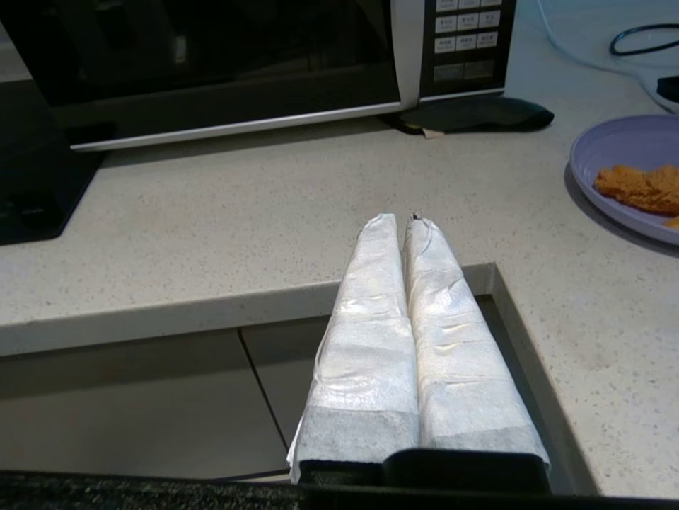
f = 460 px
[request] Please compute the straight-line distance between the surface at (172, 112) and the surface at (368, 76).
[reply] The distance from the surface at (172, 112) to the surface at (368, 76) is 20.5 cm.
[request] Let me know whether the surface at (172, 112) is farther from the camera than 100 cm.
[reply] No.
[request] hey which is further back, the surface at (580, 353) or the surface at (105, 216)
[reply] Comparing how far the surface at (580, 353) and the surface at (105, 216) are from the camera, the farther is the surface at (105, 216).
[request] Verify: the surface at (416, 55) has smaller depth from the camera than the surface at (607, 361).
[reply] No.
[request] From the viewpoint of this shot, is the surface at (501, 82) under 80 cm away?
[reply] Yes.
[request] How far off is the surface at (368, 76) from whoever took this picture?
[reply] The depth of the surface at (368, 76) is 47.4 cm.
